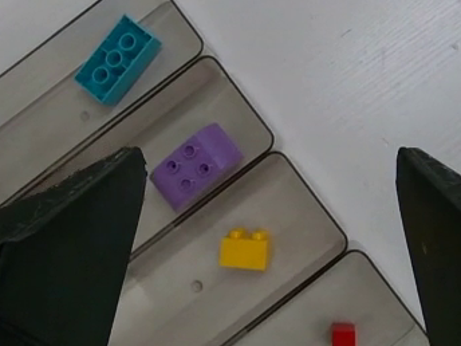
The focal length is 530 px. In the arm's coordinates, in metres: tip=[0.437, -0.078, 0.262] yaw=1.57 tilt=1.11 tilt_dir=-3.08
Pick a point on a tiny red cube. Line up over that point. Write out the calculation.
Tiny red cube: pixel (343, 335)
Where the gripper would land: (317, 192)
Gap right in the image ~ 0.017 m
Gap up in the image ~ -0.095 m
Image right, in the arm's axes = (cos(yaw), sin(yaw)) = (cos(1.57), sin(1.57)) = (0.001, 1.000)
Image up, in the arm's axes = (-sin(yaw), cos(yaw)) = (-1.000, 0.001)
Move = gap right * image right + gap up * image up = 0.017 * (0.001, 1.000) + (-0.095) * (-1.000, 0.001) = (0.095, 0.017) m
New position = tip + move = (0.437, -0.078) + (0.095, 0.017) = (0.532, -0.061) m
Distance to move = sqrt(0.095**2 + 0.017**2) = 0.097 m
Lined up already (within 0.02 m)? 0.097 >= 0.02, so no
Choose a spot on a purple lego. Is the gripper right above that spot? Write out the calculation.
Purple lego: pixel (209, 154)
Where the gripper would land: (317, 192)
Gap right in the image ~ -0.069 m
Gap up in the image ~ 0.025 m
Image right, in the arm's axes = (cos(yaw), sin(yaw)) = (cos(1.57), sin(1.57)) = (0.001, 1.000)
Image up, in the arm's axes = (-sin(yaw), cos(yaw)) = (-1.000, 0.001)
Move = gap right * image right + gap up * image up = -0.069 * (0.001, 1.000) + 0.025 * (-1.000, 0.001) = (-0.025, -0.069) m
New position = tip + move = (0.437, -0.078) + (-0.025, -0.069) = (0.412, -0.147) m
Distance to move = sqrt((-0.025)**2 + (-0.069)**2) = 0.073 m
Lined up (within 0.02 m)? 0.073 >= 0.02, so no
